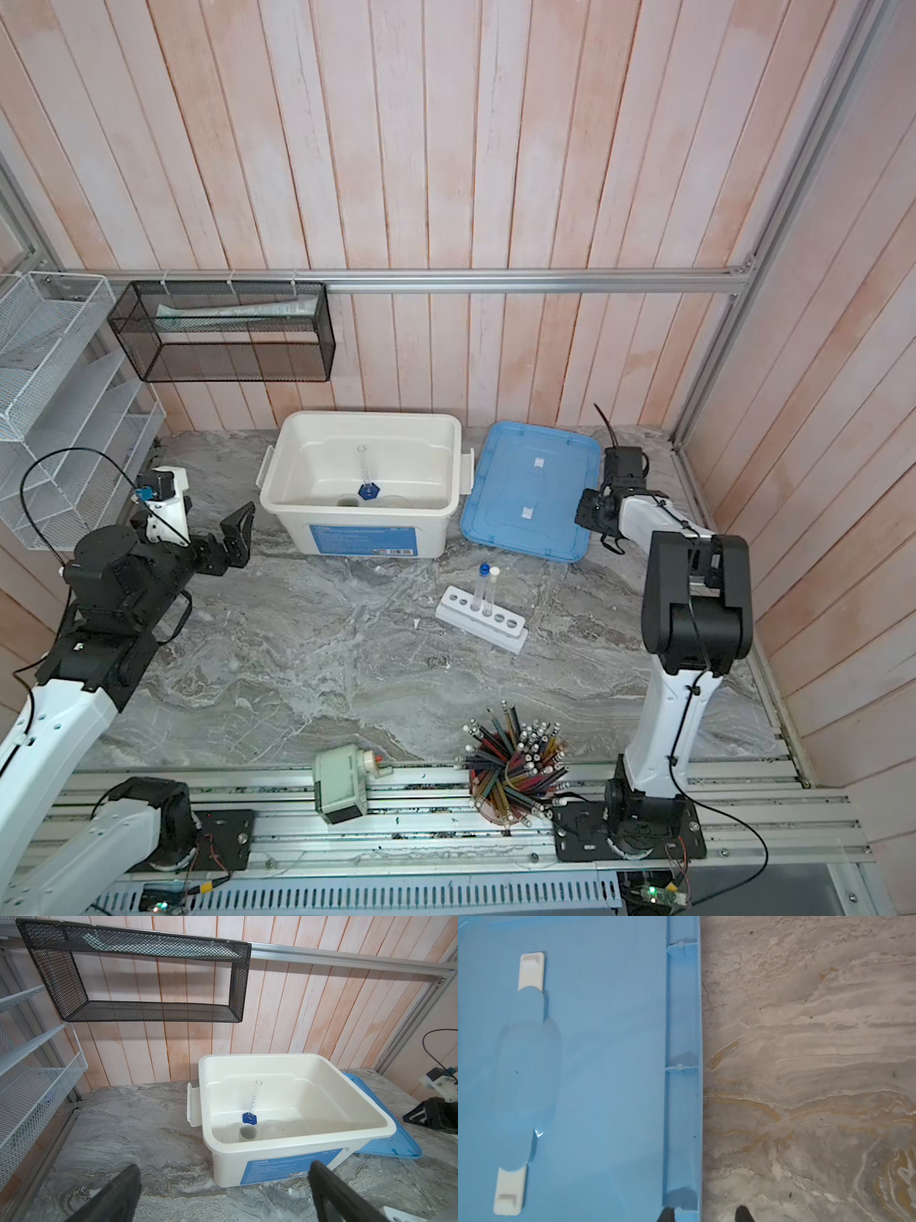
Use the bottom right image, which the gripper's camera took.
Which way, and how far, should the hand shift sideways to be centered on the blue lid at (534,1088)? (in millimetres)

left 111 millimetres

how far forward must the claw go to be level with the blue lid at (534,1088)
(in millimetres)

approximately 76 millimetres

